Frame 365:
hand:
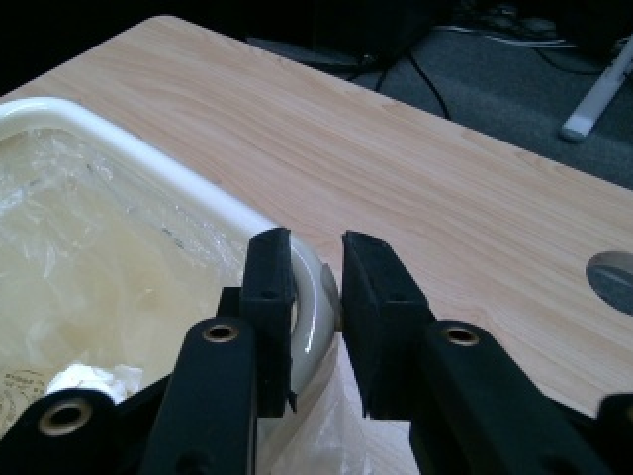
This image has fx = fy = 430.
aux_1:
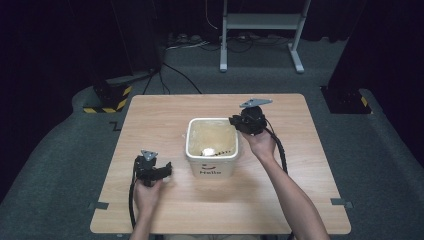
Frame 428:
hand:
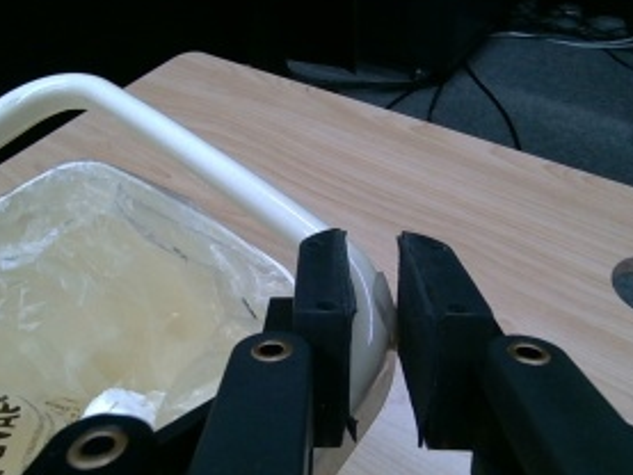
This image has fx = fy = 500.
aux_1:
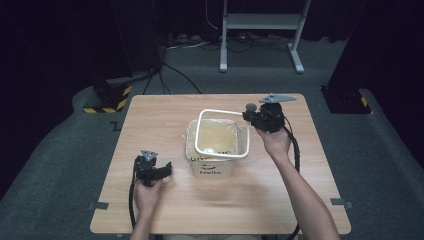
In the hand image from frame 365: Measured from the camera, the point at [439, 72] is 157.4 cm away.
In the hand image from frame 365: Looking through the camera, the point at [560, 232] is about 31.3 cm away.
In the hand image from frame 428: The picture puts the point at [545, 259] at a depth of 33.3 cm.
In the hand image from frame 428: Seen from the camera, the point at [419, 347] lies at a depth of 8.3 cm.
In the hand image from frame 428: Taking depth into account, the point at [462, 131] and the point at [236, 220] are 119.7 cm apart.
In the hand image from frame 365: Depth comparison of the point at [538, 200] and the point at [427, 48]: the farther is the point at [427, 48].
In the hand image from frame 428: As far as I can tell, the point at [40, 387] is 22.8 cm from the camera.
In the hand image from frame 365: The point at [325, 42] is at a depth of 150.2 cm.
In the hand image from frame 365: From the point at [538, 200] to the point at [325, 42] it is 134.7 cm.
